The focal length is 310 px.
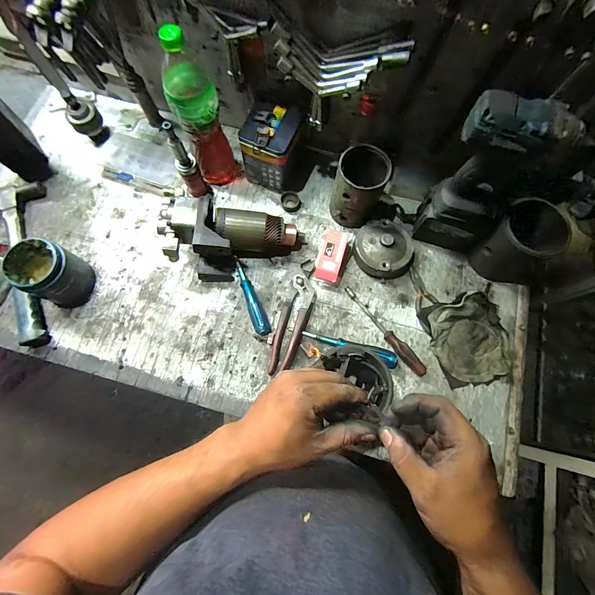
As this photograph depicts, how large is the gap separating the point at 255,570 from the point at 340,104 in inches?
26.60

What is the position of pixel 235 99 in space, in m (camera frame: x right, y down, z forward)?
(-0.126, -0.402, 0.635)

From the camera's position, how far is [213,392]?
553mm

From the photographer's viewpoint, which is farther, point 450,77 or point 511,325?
point 511,325

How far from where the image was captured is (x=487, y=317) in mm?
578

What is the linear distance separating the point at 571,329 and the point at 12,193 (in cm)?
188.1

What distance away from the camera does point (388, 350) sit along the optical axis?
0.57m

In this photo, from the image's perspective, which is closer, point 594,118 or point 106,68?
point 594,118

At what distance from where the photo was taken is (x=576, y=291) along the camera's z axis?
4.255ft

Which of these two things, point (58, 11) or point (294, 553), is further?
point (58, 11)

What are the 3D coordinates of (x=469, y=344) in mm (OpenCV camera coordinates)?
(314, 85, 570)

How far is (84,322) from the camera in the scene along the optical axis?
0.58 metres

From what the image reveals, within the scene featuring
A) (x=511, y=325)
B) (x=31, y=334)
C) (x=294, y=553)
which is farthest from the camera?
(x=511, y=325)

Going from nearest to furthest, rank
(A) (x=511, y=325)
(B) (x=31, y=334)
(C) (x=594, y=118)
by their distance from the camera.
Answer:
(C) (x=594, y=118) < (B) (x=31, y=334) < (A) (x=511, y=325)

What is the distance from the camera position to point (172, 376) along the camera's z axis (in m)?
0.56

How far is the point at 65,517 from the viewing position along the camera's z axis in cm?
30.7

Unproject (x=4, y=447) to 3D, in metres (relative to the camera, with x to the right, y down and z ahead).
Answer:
(-1.196, 0.613, 1.276)

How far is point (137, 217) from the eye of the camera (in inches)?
25.59

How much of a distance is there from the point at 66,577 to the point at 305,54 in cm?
66.3

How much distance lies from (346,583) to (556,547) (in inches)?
43.89

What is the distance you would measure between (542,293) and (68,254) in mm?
1793

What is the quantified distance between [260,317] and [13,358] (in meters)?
1.43

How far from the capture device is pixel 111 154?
2.227 ft
